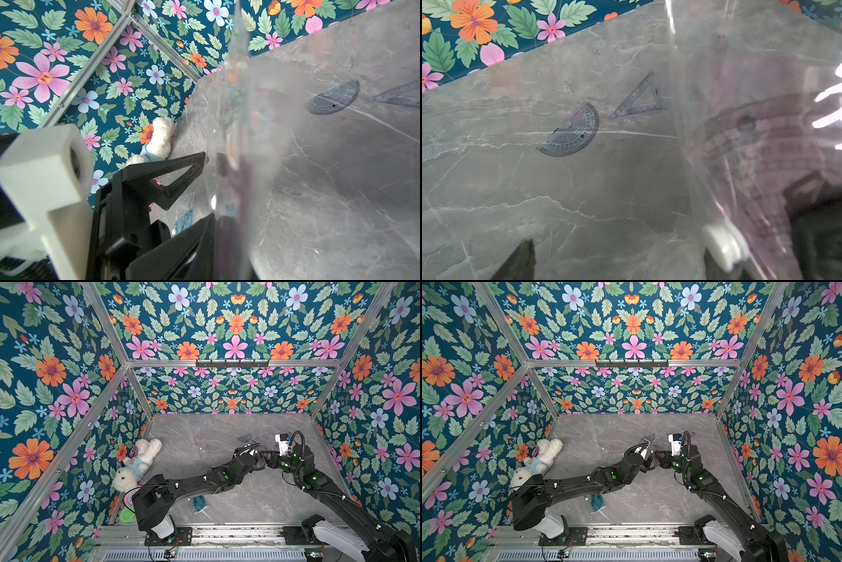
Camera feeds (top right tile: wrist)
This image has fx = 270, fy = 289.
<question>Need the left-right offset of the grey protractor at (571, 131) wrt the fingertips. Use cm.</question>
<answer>Left 7.6 centimetres</answer>
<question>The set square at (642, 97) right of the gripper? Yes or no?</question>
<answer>Yes</answer>
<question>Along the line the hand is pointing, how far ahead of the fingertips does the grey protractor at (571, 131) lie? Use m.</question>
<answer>0.262 metres</answer>
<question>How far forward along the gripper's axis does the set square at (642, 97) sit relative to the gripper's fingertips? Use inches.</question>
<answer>12.2 inches</answer>
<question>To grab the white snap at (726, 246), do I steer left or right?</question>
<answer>Right</answer>
